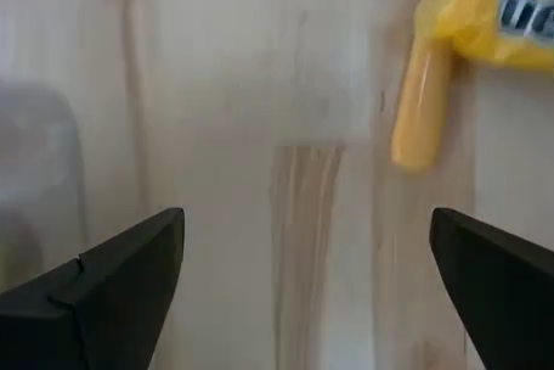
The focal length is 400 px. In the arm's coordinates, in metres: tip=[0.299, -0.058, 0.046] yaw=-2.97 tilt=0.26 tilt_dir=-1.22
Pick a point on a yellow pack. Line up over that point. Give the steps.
Yellow pack: pixel (540, 3)
Where the gripper would land: (305, 186)
Error right in the picture ≈ 0.077 m
Error up in the picture ≈ 0.067 m
Picture right, in the arm's axes = (cos(yaw), sin(yaw)) = (cos(-2.97), sin(-2.97)) = (-0.985, -0.171)
Picture up, in the arm's axes = (-sin(yaw), cos(yaw)) = (0.171, -0.985)
Move = error right * picture right + error up * picture up = 0.077 * (-0.985, -0.171) + 0.067 * (0.171, -0.985) = (-0.064, -0.079) m
New position = tip + move = (0.299, -0.058) + (-0.064, -0.079) = (0.235, -0.137) m
Distance to move = sqrt((-0.064)^2 + (-0.079)^2) = 0.102 m
Lined up already (within 0.02 m)? 0.102 >= 0.02, so no
